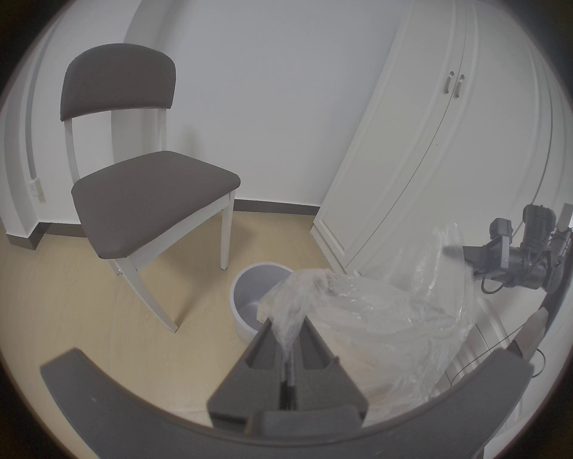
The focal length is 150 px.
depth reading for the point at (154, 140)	41.9 cm.
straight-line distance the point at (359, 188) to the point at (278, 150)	50.5 cm.
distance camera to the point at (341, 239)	81.2 cm.
